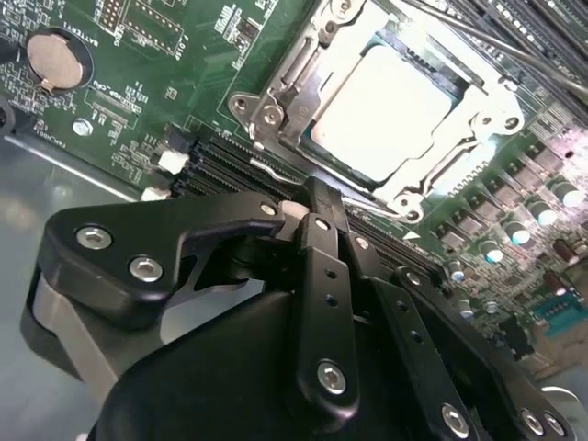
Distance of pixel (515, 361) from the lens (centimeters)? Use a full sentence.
The scene depth at pixel (515, 361) is 20.2 cm.

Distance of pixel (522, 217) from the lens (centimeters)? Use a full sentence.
The scene depth at pixel (522, 217) is 17.4 cm.

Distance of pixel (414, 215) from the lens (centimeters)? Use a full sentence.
The scene depth at pixel (414, 215) is 17.7 cm.

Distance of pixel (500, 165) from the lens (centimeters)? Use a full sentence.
The scene depth at pixel (500, 165) is 15.9 cm.

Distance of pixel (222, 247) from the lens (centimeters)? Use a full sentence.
The scene depth at pixel (222, 247) is 10.7 cm.

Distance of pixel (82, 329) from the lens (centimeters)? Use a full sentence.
The scene depth at pixel (82, 329) is 6.6 cm.

